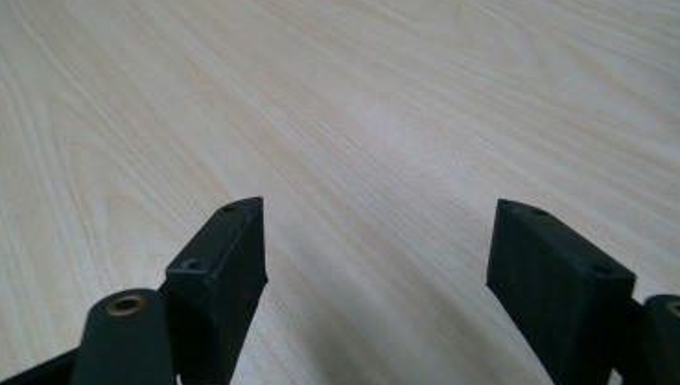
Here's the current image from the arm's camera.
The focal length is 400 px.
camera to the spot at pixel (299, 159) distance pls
15.9 centimeters.
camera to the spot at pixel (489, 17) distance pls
19.3 centimeters.
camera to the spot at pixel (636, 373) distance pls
6.0 centimeters.
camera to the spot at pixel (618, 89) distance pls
15.8 centimeters.
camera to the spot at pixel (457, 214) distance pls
13.6 centimeters.
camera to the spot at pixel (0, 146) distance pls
18.7 centimeters.
